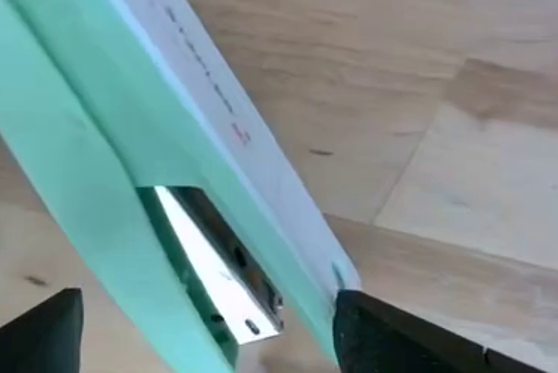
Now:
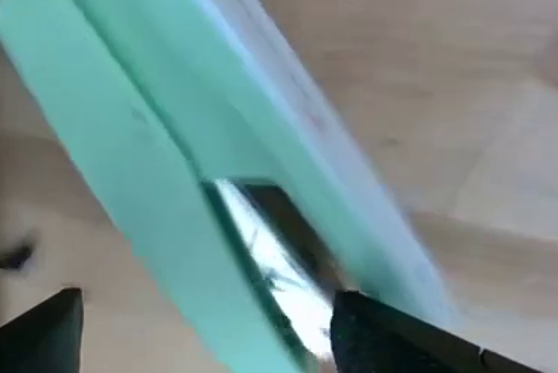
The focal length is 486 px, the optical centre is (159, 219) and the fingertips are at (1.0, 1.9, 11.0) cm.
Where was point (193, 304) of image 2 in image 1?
[129, 299]
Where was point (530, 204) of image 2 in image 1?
[446, 215]
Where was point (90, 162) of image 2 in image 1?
[34, 165]
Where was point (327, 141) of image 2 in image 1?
[250, 154]
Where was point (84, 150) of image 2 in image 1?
[29, 153]
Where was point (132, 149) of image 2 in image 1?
[73, 153]
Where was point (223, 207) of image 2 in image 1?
[158, 211]
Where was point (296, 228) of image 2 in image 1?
[225, 232]
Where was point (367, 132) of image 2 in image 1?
[297, 144]
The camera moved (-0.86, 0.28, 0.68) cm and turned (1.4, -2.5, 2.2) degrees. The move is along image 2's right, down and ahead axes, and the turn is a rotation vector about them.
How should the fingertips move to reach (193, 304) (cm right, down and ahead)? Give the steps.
In image 1: (129, 299)
Lens distortion: small
Without the rotation = (129, 299) rotated by (-1.4, 2.5, -2.2) degrees = (153, 312)
Disparity in x = 153 − 193 = -40 px
Pixels from centre = 153 − 159 = -6 px
Depth = (focal length × move right − pixels from centre × move ahead) ÷ disparity = (486 × (-0.86) − (-6) × 0.68) ÷ (-40) = (-417.96 − (-4.08)) ÷ (-40) = -413.88 ÷ (-40) = 10.3 cm
Right of the camera = (x − centre x) × depth ÷ focal length = (193 − 159) × 10.3 ÷ 486 = 0.7 cm
Down from the camera = (y − centre y) × depth ÷ focal length = (304 − 219) × 10.3 ÷ 486 = 1.8 cm
Offset = (right, down, depth) − fingertips = (0.7, 1.8, 10.3) − (1.0, 1.9, 11.0) = (-0.3, -0.1, -0.7) cm
Would the fingertips close on that exact spot? yes
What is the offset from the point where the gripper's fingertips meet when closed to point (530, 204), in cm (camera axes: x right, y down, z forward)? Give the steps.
In image 1: (446, 215)
Lens distortion: small
Without the rotation = (446, 215) rotated by (-1.4, 2.5, -2.2) degrees = (475, 215)
Disparity in x = 475 − 530 = -55 px
Pixels from centre = 475 − 159 = 316 px
Depth = (focal length × move right − pixels from centre × move ahead) ÷ disparity = (486 × (-0.86) − 316 × 0.68) ÷ (-55) = (-417.96 − 214.88) ÷ (-55) = -632.84 ÷ (-55) = 11.5 cm
Right of the camera = (x − centre x) × depth ÷ focal length = (530 − 159) × 11.5 ÷ 486 = 8.8 cm
Down from the camera = (y − centre y) × depth ÷ focal length = (204 − 219) × 11.5 ÷ 486 = -0.4 cm
Offset = (right, down, depth) − fingertips = (8.8, -0.4, 11.5) − (1.0, 1.9, 11.0) = (7.8, -2.3, 0.5) cm
Would the fingertips close on that exact spot? no
